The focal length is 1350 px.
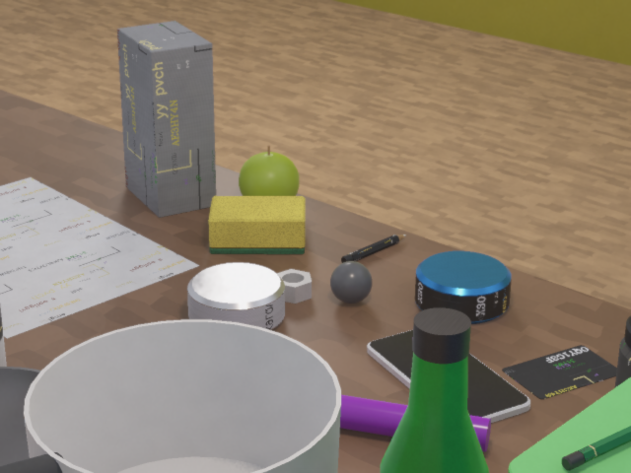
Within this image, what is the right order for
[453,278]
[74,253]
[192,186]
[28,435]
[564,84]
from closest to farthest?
1. [28,435]
2. [453,278]
3. [74,253]
4. [192,186]
5. [564,84]

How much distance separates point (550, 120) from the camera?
11.511ft

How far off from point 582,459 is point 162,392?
1.059 ft

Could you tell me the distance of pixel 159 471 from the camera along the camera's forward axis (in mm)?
970

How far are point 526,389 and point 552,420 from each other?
47mm

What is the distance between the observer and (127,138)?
1.42 m

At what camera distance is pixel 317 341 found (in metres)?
1.15

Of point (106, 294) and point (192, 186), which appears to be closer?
point (106, 294)

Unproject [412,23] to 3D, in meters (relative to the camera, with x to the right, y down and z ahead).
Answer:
(0.312, -0.686, 4.331)

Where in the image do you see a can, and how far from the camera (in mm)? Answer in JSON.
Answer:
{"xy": [238, 296], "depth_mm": 1152}

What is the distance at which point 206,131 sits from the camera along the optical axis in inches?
54.02

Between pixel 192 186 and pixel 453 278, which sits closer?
pixel 453 278

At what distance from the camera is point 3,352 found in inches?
42.47

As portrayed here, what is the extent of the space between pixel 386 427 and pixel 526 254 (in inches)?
71.36

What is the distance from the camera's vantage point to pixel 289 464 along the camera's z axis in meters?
0.79

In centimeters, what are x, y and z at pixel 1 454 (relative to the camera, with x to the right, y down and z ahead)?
(-23.0, 16.0, 98.8)

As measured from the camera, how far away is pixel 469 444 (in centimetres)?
72.0

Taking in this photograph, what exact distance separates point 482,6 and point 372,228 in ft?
9.71
